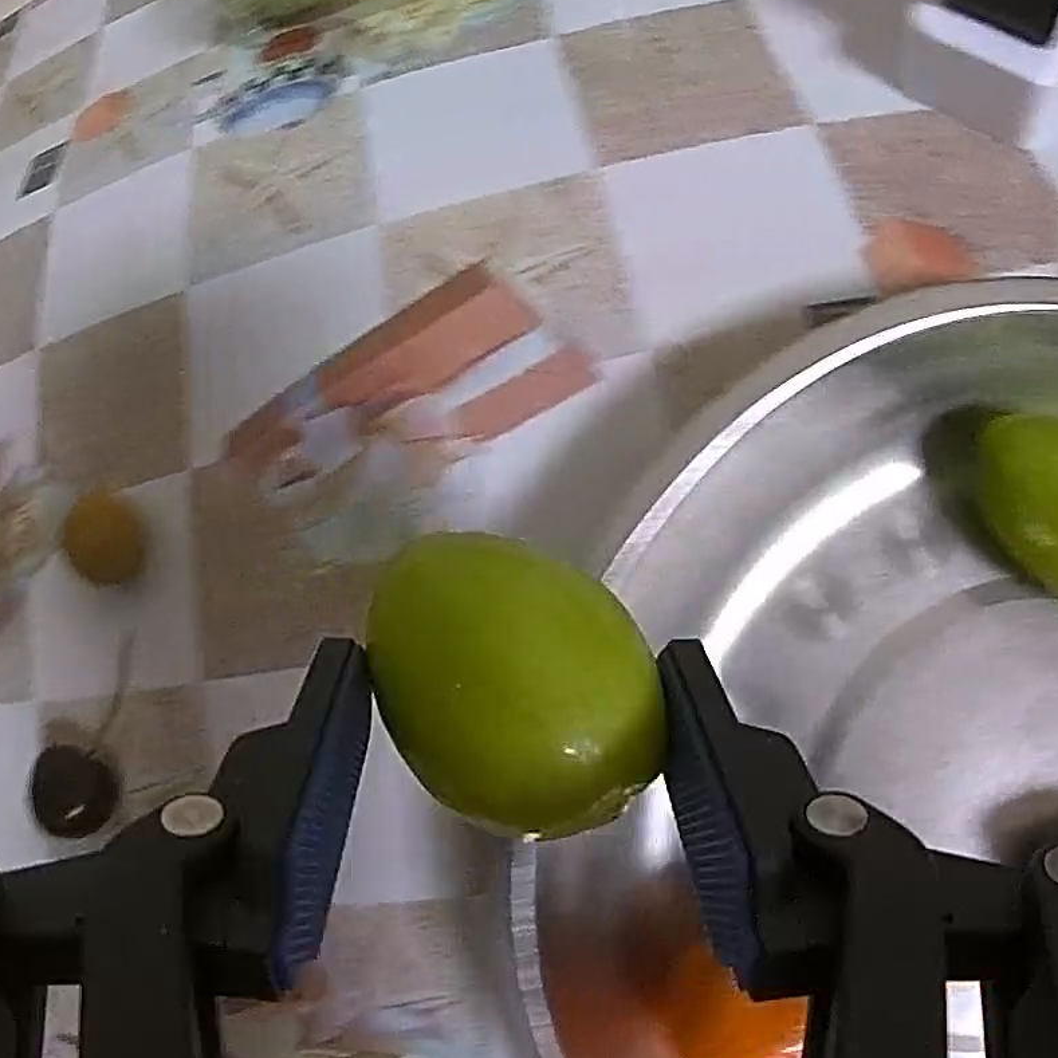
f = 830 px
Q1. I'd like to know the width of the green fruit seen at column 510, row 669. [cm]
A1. 3.8

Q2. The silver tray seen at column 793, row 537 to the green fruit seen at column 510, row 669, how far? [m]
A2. 0.099

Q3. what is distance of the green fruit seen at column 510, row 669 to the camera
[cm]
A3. 10.4

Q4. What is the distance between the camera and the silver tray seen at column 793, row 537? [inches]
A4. 7.0

